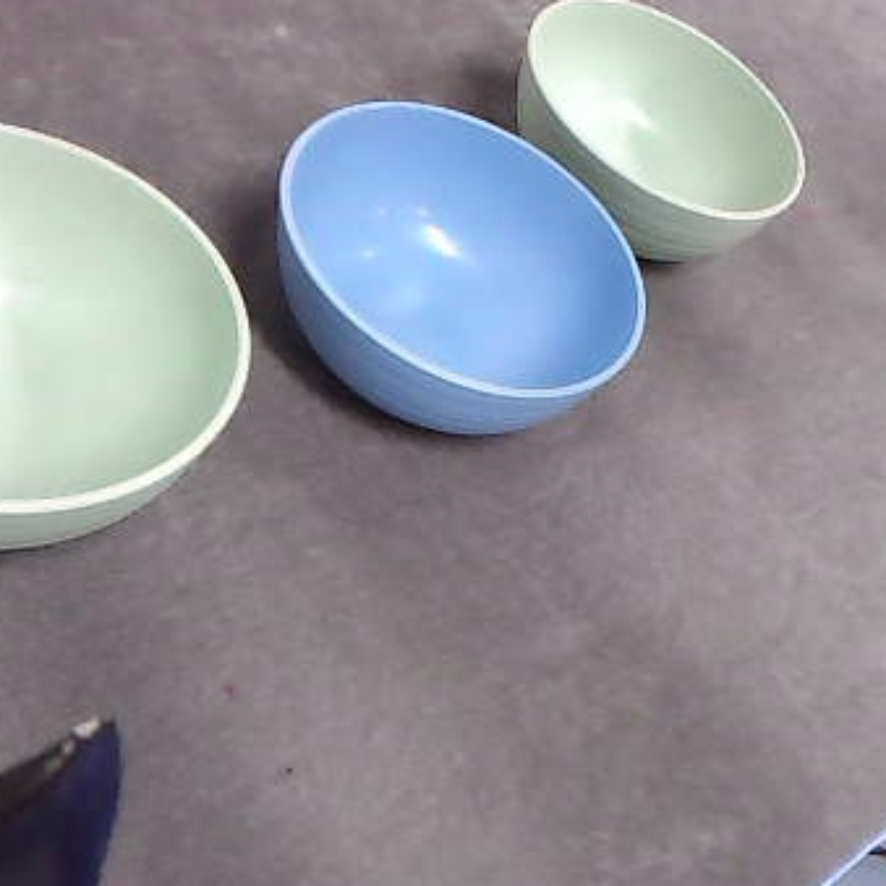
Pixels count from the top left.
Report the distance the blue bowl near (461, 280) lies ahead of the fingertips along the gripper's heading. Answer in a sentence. Ignoring sideways offset, the blue bowl near (461, 280) is ahead of the fingertips along the gripper's pointing direction by 36.5 centimetres.
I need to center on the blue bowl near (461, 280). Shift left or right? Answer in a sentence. The side of the gripper that the blue bowl near (461, 280) is on is the left.
